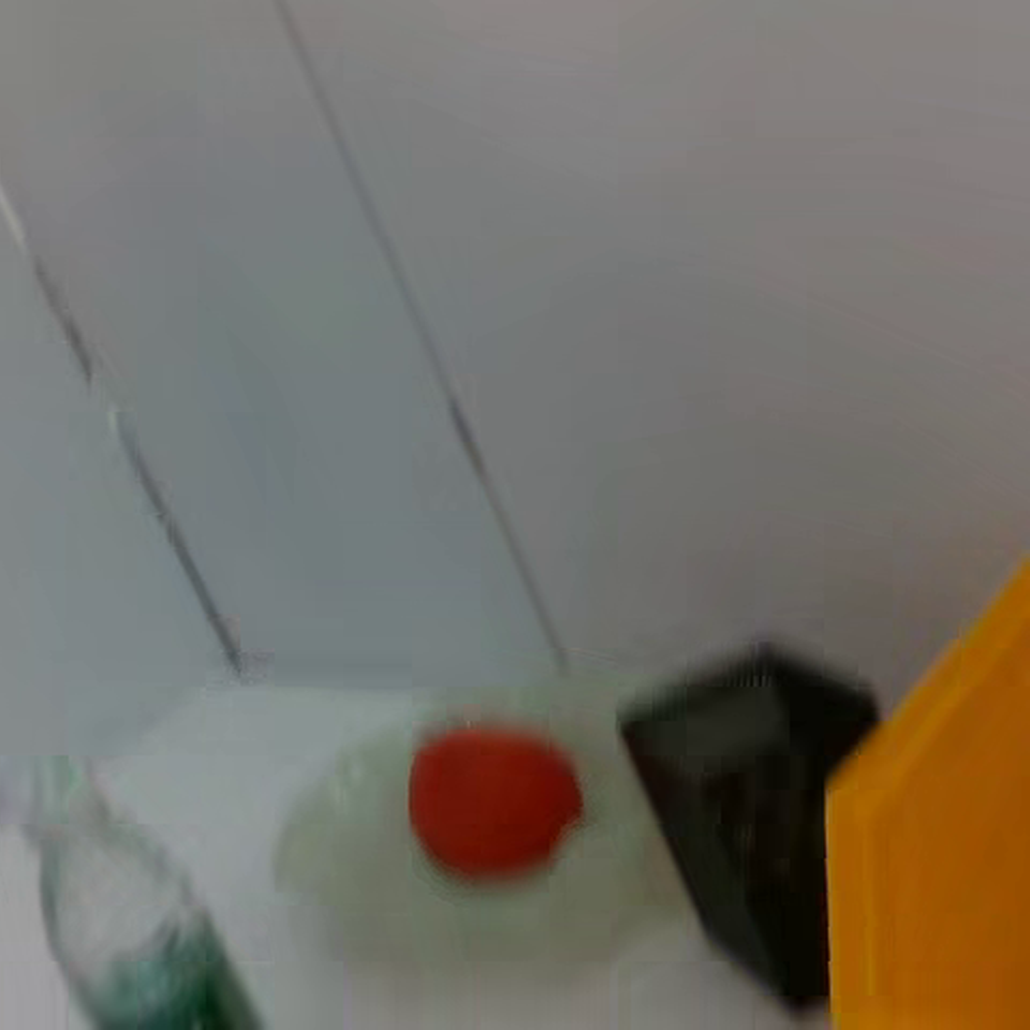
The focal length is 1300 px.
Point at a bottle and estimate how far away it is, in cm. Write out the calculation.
Pixel: (119, 925)
Endpoints: (54, 956), (191, 890)
Size in the image = sqrt((191 - 54)^2 + (956 - 890)^2) = 152 px
True size ≈ 5.6 cm
Depth = focal length * true size / size in the image = 1300 * 5.6 / 152 = 47.9 cm
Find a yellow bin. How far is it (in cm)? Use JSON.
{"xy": [945, 861], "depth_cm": 40.4}
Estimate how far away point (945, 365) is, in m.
0.52
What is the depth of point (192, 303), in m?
0.89
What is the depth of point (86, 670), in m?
1.04
